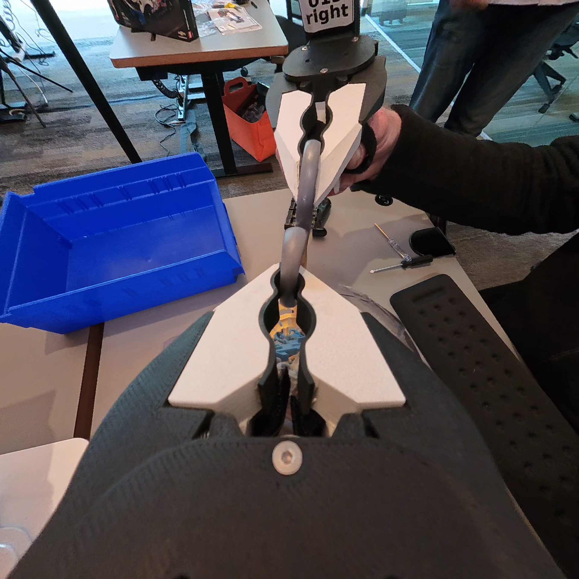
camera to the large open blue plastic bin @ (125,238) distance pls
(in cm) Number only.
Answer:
44.1
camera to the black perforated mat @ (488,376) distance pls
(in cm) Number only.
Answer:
30.8
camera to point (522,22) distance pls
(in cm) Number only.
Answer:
78.1
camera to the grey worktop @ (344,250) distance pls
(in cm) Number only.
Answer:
42.9
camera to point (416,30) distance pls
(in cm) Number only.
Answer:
280.5
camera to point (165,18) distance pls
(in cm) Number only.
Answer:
104.6
